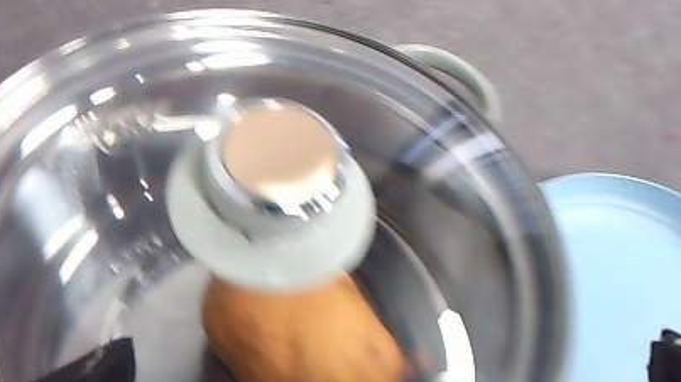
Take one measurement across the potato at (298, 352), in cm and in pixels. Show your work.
True size ≈ 7.8 cm
Endpoints: (220, 356), (399, 349)
Size in the image = √((399 - 220)² + (356 - 349)²) = 179 px
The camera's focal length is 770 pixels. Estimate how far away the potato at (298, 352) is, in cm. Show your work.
Depth = focal length × true size / size in the image = 770 × 7.8 / 179 = 33.6 cm
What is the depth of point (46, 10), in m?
0.514
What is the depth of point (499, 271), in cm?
33.8
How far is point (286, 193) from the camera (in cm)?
24.5
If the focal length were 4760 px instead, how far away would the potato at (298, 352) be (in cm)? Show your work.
Depth = focal length × true size / size in the image = 4760 × 7.8 / 179 = 207.4 cm
